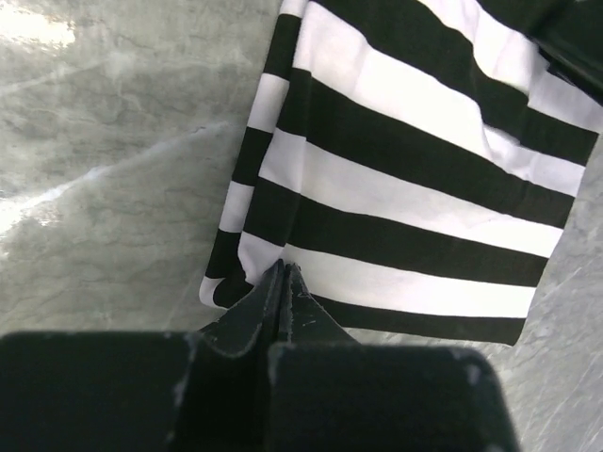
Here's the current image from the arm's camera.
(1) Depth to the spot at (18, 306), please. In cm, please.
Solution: 11.5 centimeters.
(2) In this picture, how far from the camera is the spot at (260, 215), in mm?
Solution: 136 millimeters.
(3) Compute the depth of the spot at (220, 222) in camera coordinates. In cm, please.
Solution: 13.8 centimeters.
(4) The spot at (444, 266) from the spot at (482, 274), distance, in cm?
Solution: 3.0 centimeters.
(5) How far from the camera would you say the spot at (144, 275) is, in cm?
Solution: 13.1 centimeters.
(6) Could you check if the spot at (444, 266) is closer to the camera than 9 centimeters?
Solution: Nope.
